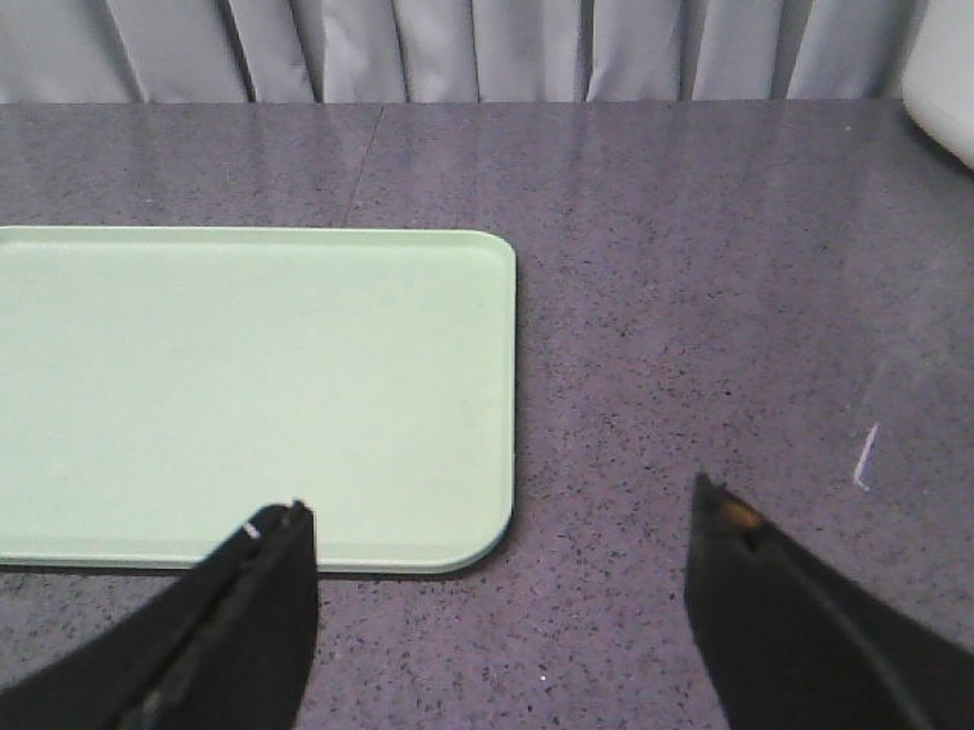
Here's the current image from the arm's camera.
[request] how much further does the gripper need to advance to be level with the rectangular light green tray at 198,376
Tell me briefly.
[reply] Roughly 10.9 in.
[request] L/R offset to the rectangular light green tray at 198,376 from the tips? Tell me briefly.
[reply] About 6.2 in to the left.
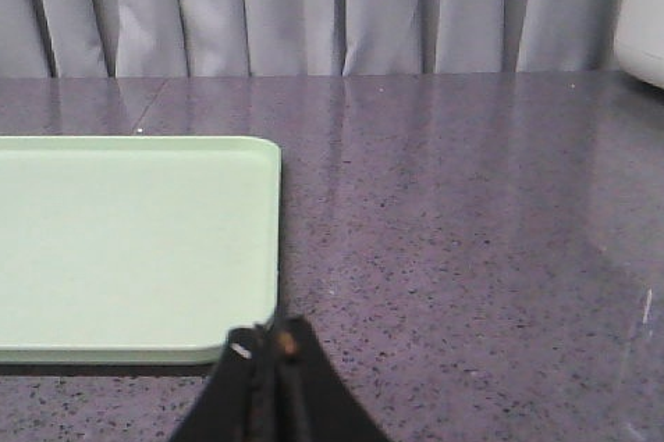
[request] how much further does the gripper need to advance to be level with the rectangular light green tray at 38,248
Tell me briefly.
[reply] Roughly 9.3 in.
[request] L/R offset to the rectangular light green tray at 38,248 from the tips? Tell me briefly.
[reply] About 4.8 in to the left.
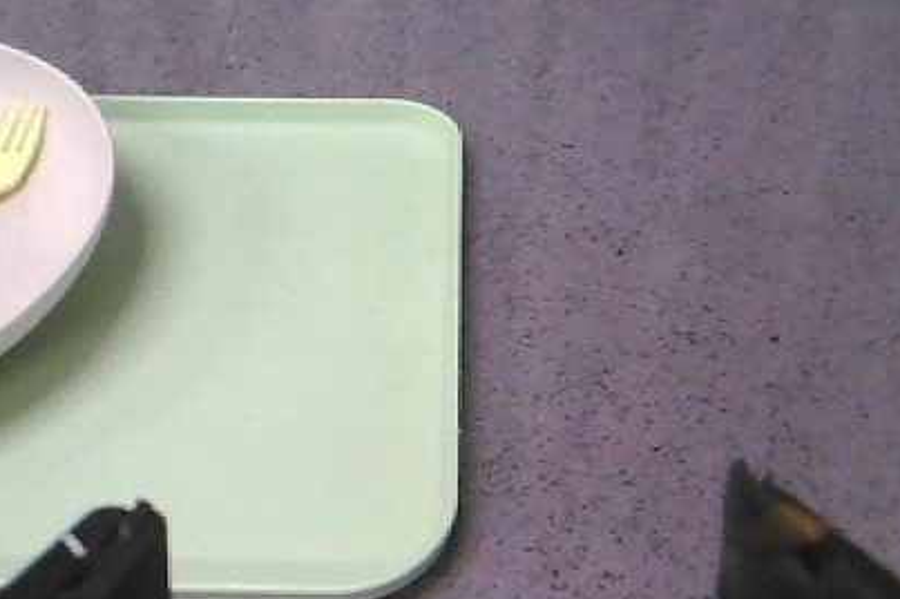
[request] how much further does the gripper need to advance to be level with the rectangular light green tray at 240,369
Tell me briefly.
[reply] Roughly 9.8 in.
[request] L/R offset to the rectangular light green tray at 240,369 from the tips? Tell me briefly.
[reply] About 2.6 in to the left.
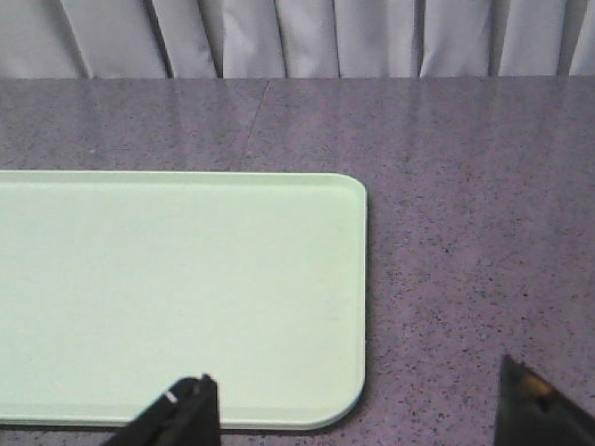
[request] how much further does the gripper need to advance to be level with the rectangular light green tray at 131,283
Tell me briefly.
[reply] Roughly 10.8 in.
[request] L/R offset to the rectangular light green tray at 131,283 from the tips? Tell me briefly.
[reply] About 6.2 in to the left.
